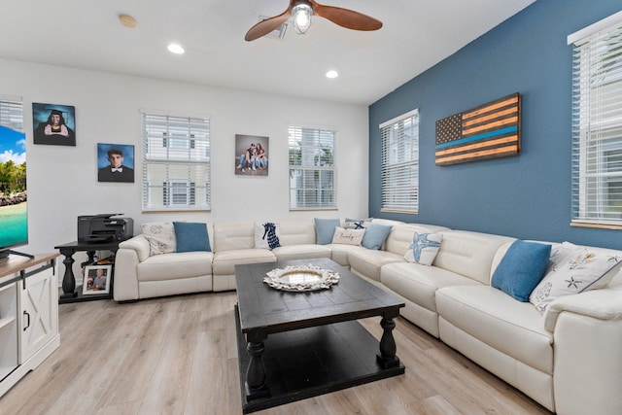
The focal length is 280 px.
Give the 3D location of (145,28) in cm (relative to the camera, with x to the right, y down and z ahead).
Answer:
(-162, -175, 270)

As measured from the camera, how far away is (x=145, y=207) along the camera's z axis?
12.9 feet

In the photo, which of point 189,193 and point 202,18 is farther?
point 189,193

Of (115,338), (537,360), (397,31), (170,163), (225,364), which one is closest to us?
(537,360)

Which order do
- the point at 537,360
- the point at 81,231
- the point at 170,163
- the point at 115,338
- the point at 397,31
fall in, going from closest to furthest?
the point at 537,360, the point at 115,338, the point at 397,31, the point at 81,231, the point at 170,163

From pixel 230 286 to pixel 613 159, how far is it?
371cm

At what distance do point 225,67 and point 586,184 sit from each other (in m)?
3.84

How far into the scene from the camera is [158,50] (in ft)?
10.2

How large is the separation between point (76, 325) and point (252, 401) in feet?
6.97

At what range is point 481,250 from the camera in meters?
2.48

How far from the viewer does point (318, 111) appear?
4.74 metres

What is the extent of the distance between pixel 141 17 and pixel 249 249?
9.30ft

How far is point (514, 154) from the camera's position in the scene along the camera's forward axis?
2525 mm

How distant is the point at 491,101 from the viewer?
2.75 meters

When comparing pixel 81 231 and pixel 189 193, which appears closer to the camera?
pixel 81 231

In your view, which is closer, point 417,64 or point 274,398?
point 274,398

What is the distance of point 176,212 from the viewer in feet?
13.2

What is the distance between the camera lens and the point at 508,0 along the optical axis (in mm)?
2320

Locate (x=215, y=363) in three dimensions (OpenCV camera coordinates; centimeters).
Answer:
(-68, 110, 195)

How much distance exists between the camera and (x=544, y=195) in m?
2.33

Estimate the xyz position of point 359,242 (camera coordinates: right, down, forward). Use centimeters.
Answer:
(72, 52, 413)

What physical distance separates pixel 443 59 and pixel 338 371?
11.7 ft

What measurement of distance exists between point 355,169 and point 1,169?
14.1 feet
